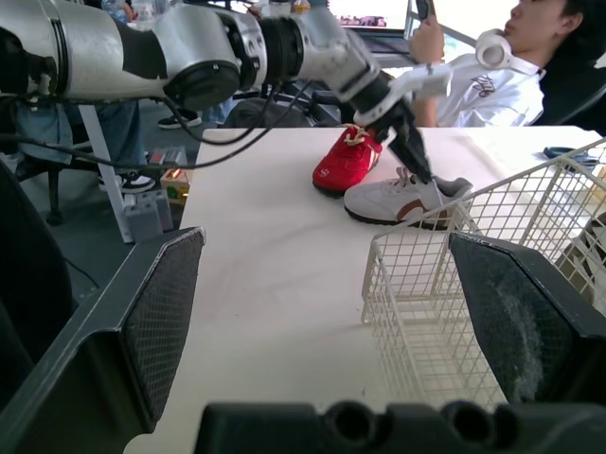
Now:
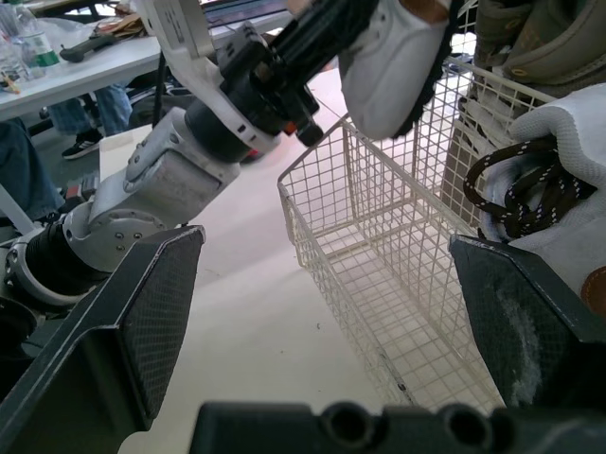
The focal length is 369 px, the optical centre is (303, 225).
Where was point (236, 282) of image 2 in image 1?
[295, 315]
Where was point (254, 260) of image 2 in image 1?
[318, 299]
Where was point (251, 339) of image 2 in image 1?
[295, 380]
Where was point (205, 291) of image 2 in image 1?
[263, 314]
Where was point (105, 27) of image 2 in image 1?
hidden
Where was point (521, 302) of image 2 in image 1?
on the gripper
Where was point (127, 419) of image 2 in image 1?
on the gripper
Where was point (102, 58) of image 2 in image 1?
hidden
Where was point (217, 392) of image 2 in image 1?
hidden
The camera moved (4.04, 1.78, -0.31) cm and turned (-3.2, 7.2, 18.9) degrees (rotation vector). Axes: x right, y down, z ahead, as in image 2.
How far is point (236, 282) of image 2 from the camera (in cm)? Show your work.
In image 1: (295, 315)
Lens distortion: small
Corrected for the turn = (295, 315) rotated by (3.2, -7.2, -18.9) degrees = (276, 300)
Disparity in x = 276 - 236 = 40 px
Pixels from centre = 276 - 303 = -27 px
Depth = (focal length * move right - pixels from centre * move ahead) / disparity = (369 * 4.04 - (-27) * (-0.31)) / 40 = (1490.76 - 8.37) / 40 = 1482.39 / 40 = 37.1 cm
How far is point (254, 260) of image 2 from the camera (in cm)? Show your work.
In image 1: (318, 299)
Lens distortion: small
Corrected for the turn = (318, 299) rotated by (3.2, -7.2, -18.9) degrees = (292, 277)
Disparity in x = 292 - 254 = 38 px
Pixels from centre = 292 - 303 = -11 px
Depth = (focal length * move right - pixels from centre * move ahead) / disparity = (369 * 4.04 - (-11) * (-0.31)) / 38 = (1490.76 - 3.41) / 38 = 1487.35 / 38 = 39.1 cm
